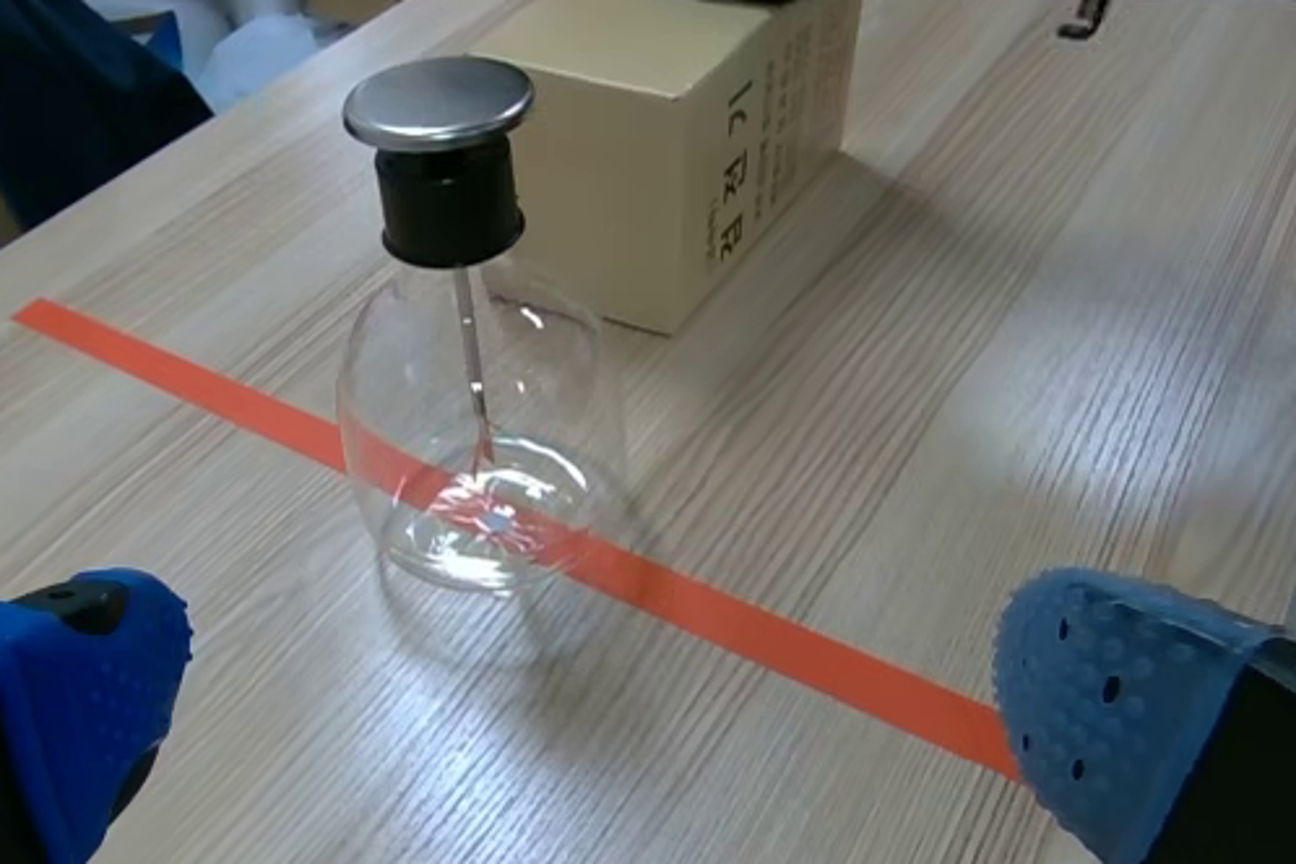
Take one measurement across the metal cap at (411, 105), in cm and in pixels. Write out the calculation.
Physical size: about 4.7 cm
Opposite edges: (344, 105), (532, 105)
Size in the image = 532 - 344 = 188 px
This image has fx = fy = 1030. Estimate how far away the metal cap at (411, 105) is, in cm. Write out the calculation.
Depth = focal length * physical size / size in the image = 1030 * 4.7 / 188 = 25.8 cm
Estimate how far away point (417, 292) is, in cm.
29.0
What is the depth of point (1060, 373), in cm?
38.5
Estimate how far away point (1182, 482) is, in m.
0.344
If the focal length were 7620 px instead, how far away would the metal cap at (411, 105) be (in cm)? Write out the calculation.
Depth = focal length * physical size / size in the image = 7620 * 4.7 / 188 = 190.5 cm
